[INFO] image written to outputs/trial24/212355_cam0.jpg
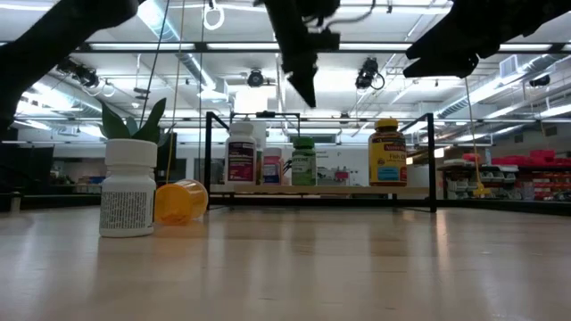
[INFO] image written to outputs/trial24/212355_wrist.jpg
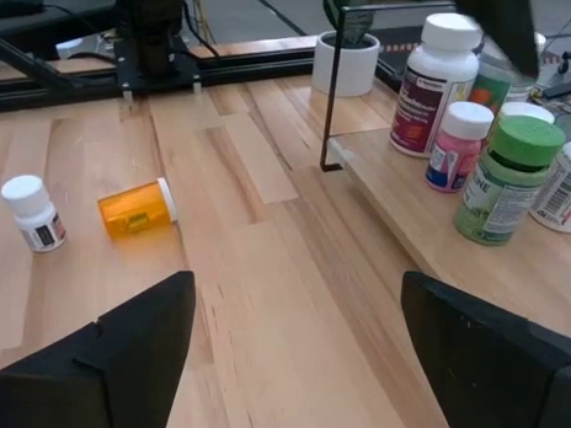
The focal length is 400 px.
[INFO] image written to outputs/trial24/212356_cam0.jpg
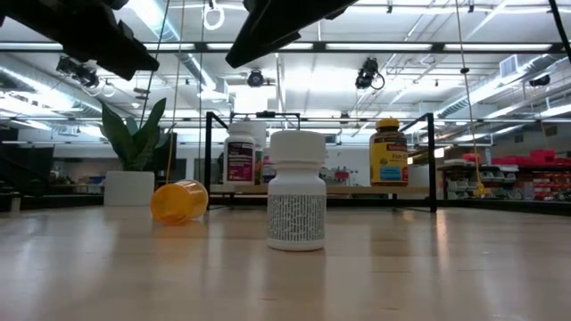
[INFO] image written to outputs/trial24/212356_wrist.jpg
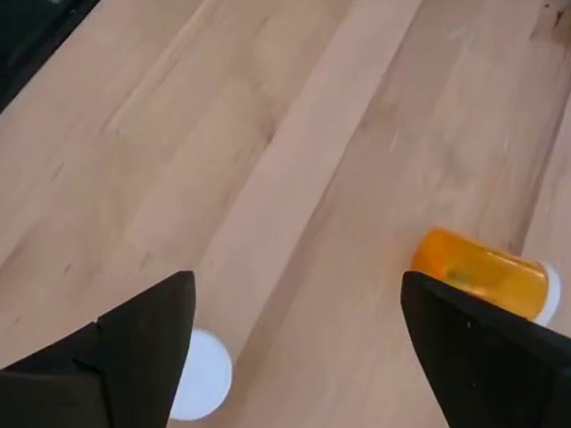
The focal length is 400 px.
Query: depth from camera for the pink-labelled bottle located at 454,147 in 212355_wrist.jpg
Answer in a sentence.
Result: As far as I can tell, the pink-labelled bottle located at 454,147 in 212355_wrist.jpg is 0.360m from the camera.
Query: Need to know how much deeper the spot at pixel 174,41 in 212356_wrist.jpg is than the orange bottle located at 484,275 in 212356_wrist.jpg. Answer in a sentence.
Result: With the orange bottle located at 484,275 in 212356_wrist.jpg set to zero depth, the spot at pixel 174,41 in 212356_wrist.jpg sits at 0.039m.
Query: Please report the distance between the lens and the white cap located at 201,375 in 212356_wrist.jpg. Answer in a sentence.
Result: Measured from the camera, the white cap located at 201,375 in 212356_wrist.jpg is 0.150m away.
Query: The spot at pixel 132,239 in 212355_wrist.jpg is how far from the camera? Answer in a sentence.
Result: From the lens, the spot at pixel 132,239 in 212355_wrist.jpg is about 0.385m away.
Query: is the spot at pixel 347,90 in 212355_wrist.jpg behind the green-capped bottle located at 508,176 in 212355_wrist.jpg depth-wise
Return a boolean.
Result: true
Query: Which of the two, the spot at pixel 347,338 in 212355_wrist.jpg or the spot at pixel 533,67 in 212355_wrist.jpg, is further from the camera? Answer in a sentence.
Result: In terms of distance to the camera, between the spot at pixel 347,338 in 212355_wrist.jpg and the spot at pixel 533,67 in 212355_wrist.jpg the larger belongs to the spot at pixel 347,338 in 212355_wrist.jpg.
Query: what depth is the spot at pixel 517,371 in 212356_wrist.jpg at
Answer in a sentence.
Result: The spot at pixel 517,371 in 212356_wrist.jpg is at a depth of 0.067m.
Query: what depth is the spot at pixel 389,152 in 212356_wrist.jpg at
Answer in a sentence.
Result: The spot at pixel 389,152 in 212356_wrist.jpg has a depth from the camera of 0.277m.
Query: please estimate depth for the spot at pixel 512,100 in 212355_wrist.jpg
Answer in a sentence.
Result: From the lens, the spot at pixel 512,100 in 212355_wrist.jpg is about 0.405m away.
